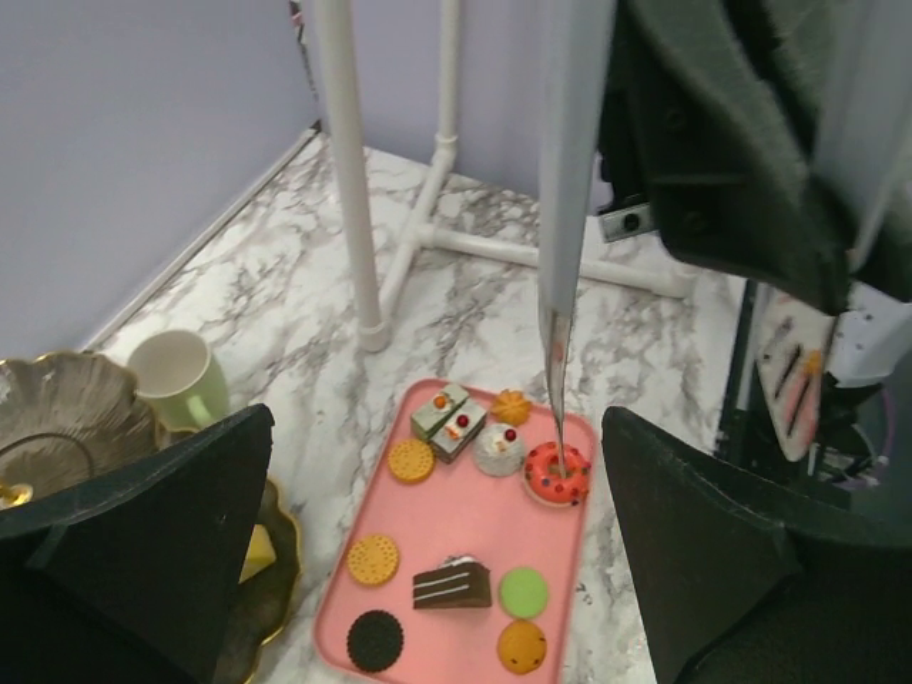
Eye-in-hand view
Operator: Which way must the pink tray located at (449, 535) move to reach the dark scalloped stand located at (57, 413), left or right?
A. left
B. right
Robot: A.
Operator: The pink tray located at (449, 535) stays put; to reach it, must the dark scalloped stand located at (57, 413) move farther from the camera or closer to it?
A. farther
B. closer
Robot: A.
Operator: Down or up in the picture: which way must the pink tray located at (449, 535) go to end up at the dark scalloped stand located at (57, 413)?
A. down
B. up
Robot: B.
